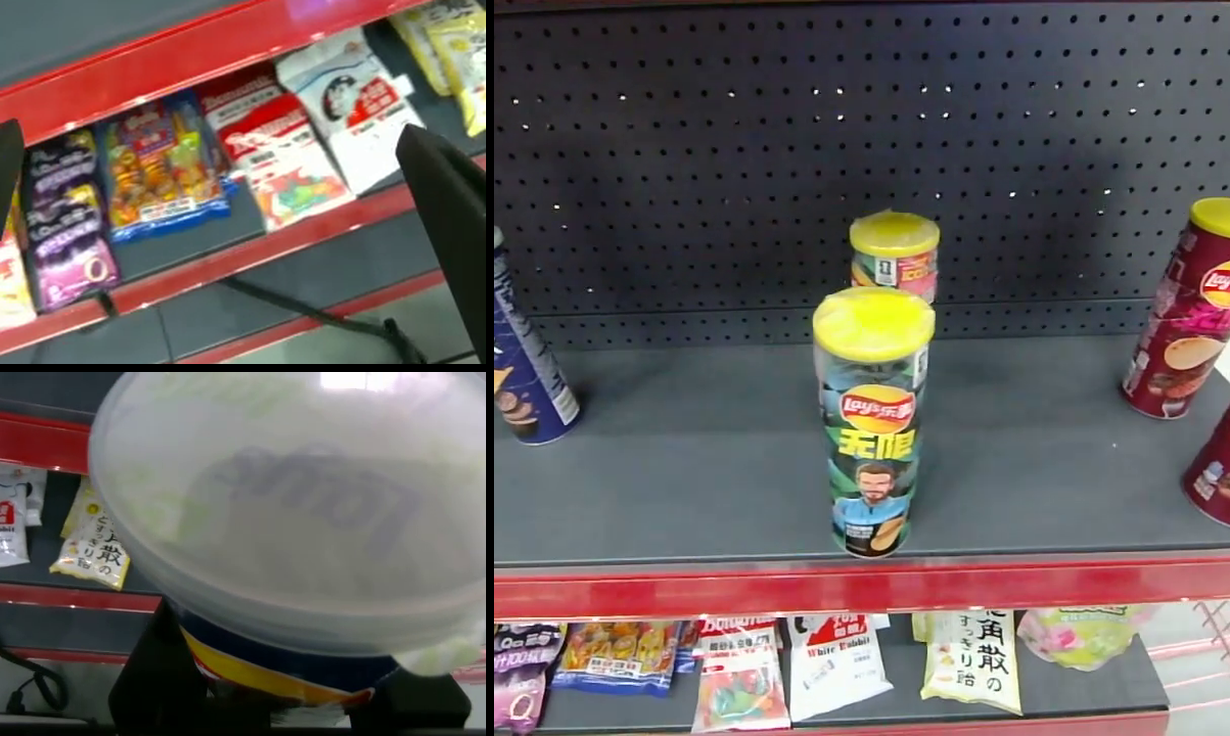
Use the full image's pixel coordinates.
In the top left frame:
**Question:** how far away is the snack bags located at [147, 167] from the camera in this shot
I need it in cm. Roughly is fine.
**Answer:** 67

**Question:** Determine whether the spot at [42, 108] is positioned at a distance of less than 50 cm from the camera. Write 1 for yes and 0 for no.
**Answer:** 1

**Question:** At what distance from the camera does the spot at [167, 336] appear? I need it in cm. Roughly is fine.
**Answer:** 98

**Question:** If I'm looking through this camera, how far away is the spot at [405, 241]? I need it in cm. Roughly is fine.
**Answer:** 105

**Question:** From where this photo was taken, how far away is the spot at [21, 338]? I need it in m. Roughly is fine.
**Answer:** 0.65

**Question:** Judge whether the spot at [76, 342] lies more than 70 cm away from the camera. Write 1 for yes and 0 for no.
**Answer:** 1

